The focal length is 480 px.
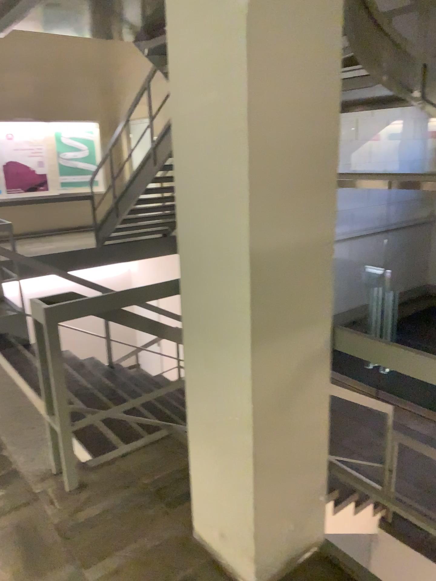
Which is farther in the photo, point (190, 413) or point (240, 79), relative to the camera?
point (190, 413)

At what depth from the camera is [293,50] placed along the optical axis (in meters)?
1.30

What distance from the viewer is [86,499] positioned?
2176 mm

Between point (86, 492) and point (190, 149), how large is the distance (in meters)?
1.64

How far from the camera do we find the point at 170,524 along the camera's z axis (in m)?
2.01

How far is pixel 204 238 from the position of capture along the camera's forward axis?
151 centimetres

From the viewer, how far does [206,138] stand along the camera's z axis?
1420mm

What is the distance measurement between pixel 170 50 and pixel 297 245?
0.70 meters

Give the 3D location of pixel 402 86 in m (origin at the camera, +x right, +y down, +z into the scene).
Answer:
(1.38, -1.48, 3.60)

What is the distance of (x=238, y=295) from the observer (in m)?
1.45

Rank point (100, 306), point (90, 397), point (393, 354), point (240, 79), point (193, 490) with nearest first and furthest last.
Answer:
1. point (240, 79)
2. point (393, 354)
3. point (193, 490)
4. point (100, 306)
5. point (90, 397)

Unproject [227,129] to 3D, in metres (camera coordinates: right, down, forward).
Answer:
(0.03, -0.43, 1.34)

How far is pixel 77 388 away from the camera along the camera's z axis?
3.98 meters

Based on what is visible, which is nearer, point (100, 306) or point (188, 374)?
point (188, 374)

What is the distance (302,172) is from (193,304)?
0.55 metres

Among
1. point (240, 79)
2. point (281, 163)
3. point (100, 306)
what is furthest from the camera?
point (100, 306)

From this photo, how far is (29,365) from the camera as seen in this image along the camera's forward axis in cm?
395

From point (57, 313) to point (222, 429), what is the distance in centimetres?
93

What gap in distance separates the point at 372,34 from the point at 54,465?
3.45m

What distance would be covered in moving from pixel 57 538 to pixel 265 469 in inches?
39.3

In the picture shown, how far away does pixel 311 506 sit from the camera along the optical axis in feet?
5.73

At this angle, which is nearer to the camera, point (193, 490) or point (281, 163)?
point (281, 163)

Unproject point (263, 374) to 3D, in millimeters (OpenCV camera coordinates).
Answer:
(144, 281, 1502)
